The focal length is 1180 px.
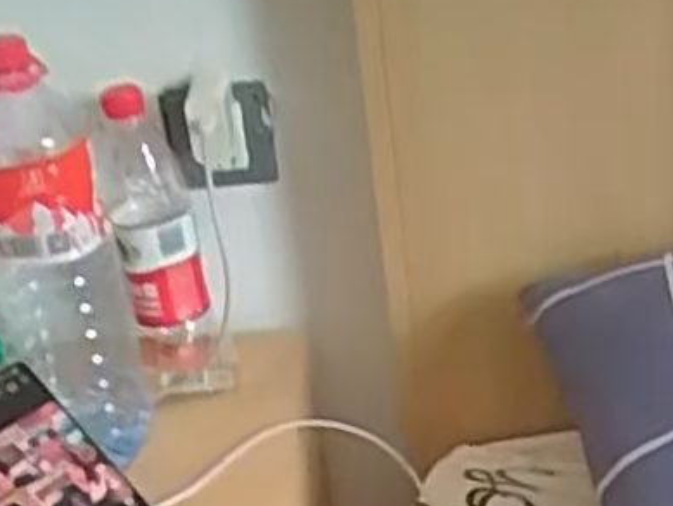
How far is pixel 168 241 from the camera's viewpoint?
100.0 centimetres

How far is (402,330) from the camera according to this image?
1.085m

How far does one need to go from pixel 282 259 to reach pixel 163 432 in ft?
0.782

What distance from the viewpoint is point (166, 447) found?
37.94 inches

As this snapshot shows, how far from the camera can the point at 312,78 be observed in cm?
108.1

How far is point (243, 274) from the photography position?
1158mm

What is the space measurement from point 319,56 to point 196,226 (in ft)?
0.620

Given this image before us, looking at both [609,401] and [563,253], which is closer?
[609,401]

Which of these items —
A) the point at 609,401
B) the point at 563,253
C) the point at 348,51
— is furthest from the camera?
the point at 563,253

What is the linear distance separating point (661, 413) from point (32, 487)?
1.478ft

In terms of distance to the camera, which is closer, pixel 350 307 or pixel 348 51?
pixel 348 51

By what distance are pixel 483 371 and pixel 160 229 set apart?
32.4 cm

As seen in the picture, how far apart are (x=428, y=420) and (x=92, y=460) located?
1.627ft

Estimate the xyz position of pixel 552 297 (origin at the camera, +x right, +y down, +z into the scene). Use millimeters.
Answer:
(159, 32, 857)

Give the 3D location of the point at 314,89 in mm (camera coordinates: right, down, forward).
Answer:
(-20, -150, 1082)

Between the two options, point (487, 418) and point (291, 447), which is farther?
point (487, 418)

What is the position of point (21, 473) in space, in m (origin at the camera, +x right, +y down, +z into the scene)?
(-0.189, 0.132, 0.711)

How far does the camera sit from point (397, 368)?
3.695ft

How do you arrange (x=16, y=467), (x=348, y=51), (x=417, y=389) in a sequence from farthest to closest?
(x=417, y=389)
(x=348, y=51)
(x=16, y=467)

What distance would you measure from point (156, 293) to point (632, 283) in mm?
407

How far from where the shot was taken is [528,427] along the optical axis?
1117 millimetres

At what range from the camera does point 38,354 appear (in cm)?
91.3

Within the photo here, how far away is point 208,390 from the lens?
96.8 centimetres
